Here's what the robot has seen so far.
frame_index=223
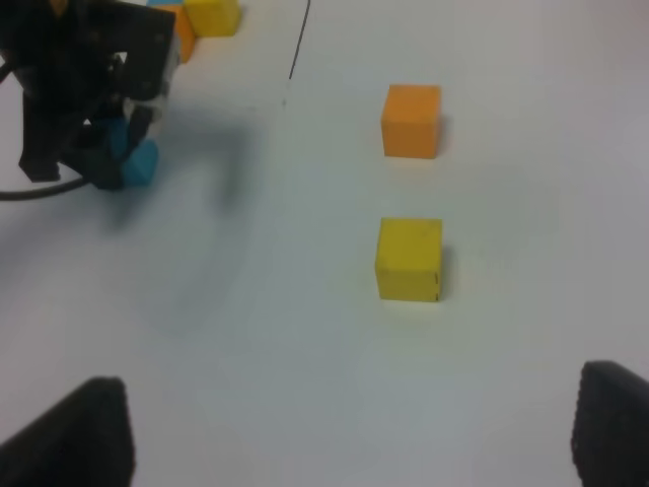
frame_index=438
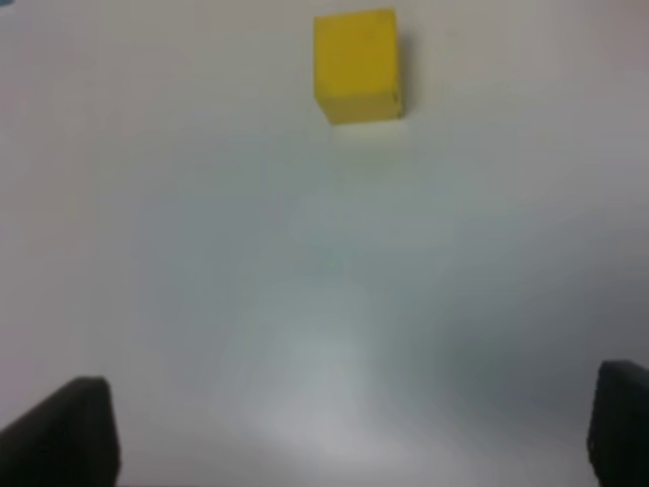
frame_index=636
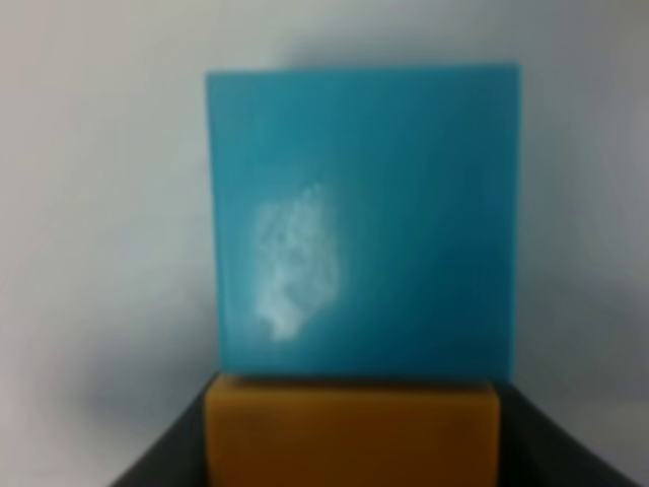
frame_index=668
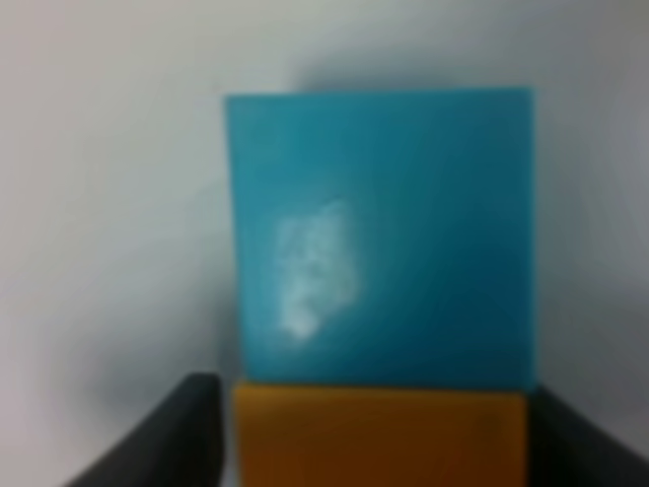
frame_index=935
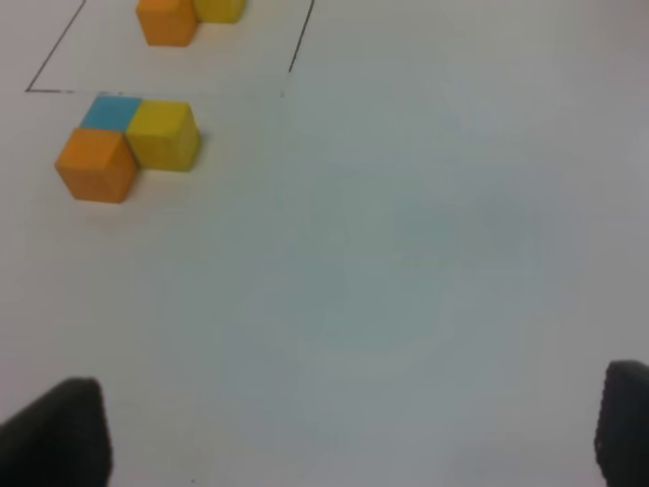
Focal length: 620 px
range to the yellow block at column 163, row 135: 18.2 inches
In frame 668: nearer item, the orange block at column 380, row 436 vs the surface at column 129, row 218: the orange block at column 380, row 436
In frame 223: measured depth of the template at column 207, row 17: 23.6 inches
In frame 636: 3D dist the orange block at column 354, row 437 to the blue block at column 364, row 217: 1.4 inches
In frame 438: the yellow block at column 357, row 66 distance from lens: 11.1 inches
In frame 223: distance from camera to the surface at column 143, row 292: 17.0 inches
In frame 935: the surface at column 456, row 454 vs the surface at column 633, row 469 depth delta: 9.4 inches
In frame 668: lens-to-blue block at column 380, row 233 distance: 4.0 inches
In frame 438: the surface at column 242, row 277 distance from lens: 12.6 inches
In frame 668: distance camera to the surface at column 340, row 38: 4.9 inches
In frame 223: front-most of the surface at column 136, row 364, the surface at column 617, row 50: the surface at column 136, row 364
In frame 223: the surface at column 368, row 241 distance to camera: 17.4 inches
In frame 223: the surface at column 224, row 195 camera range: 19.0 inches
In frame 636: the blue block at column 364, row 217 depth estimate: 3.7 inches
